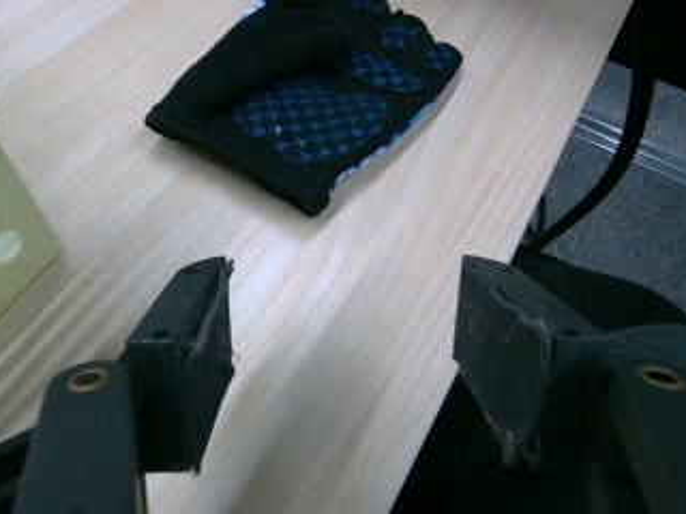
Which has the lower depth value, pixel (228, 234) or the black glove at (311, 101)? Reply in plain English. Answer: For pixel (228, 234) versus the black glove at (311, 101), closer to the camera is pixel (228, 234).
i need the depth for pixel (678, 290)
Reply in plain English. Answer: In camera coordinates, pixel (678, 290) has a depth of 39.4 inches.
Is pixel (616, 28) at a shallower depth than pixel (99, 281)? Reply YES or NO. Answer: NO
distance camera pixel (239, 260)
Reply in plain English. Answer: The distance between the lens and pixel (239, 260) is 5.5 inches.
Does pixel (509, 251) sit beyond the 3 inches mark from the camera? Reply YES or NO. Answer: YES
